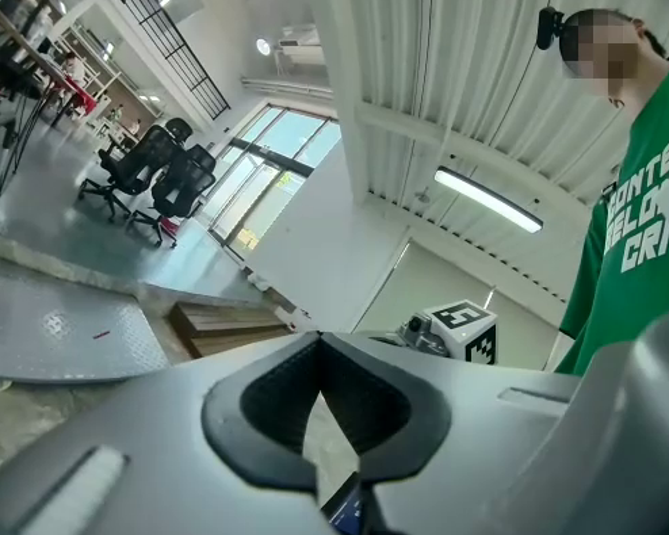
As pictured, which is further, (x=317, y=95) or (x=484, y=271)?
(x=317, y=95)

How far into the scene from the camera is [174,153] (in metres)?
1.466

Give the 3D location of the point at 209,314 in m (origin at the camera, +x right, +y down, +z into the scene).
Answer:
(-1.141, 0.469, 1.713)

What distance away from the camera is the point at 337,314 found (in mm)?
3375

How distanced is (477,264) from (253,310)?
358.3 centimetres

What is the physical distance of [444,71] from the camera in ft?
3.459

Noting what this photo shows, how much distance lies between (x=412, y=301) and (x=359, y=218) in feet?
5.578

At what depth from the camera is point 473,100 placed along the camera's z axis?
1148 millimetres

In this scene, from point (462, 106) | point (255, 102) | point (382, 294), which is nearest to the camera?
point (462, 106)

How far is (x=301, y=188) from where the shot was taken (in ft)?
13.075

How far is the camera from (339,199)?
12.371 feet

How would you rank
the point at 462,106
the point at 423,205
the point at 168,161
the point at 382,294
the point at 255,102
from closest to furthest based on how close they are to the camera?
the point at 462,106, the point at 168,161, the point at 423,205, the point at 382,294, the point at 255,102

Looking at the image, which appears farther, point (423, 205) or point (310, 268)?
point (310, 268)

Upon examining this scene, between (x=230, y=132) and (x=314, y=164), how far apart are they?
3.114 meters

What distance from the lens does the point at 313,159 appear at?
443.0 centimetres

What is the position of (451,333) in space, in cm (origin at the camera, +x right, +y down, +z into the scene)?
(11.9, 7.0, 19.6)

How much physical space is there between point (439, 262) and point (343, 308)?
6.006 feet

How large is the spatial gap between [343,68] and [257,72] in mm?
6450

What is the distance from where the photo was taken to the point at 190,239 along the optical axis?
291.5 centimetres

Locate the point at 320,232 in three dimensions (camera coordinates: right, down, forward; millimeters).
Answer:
(-259, -644, 3710)

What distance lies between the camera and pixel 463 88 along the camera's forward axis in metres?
1.100

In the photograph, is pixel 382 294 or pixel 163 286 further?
pixel 382 294

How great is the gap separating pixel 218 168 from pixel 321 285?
458.7cm
